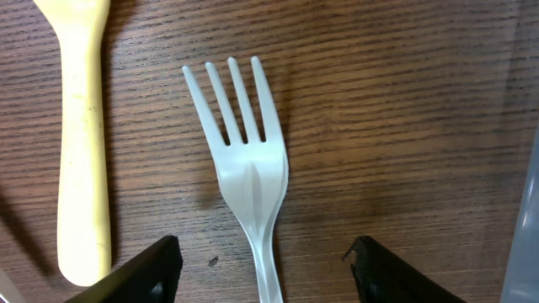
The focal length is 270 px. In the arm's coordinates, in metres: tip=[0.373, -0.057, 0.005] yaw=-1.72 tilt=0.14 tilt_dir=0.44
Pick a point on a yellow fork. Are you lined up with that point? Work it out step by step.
Yellow fork: at (76, 16)
Going straight down, the gripper lands at: (270, 225)
Offset right in the picture ≈ -0.062 m
Offset up in the picture ≈ 0.076 m
Picture right, in the arm's axes = (cos(yaw), sin(yaw)) = (cos(-1.72), sin(-1.72)) = (-0.149, -0.989)
Picture up, in the arm's axes = (-sin(yaw), cos(yaw)) = (0.989, -0.149)
Move = offset right × picture right + offset up × picture up = -0.062 × (-0.149, -0.989) + 0.076 × (0.989, -0.149) = (0.084, 0.050) m
New position = tip + move = (0.373, -0.057) + (0.084, 0.050) = (0.457, -0.007) m
Length of the move = √(0.084² + 0.050²) = 0.098 m
Lined up (within 0.02 m)? 0.098 ≥ 0.02, so no
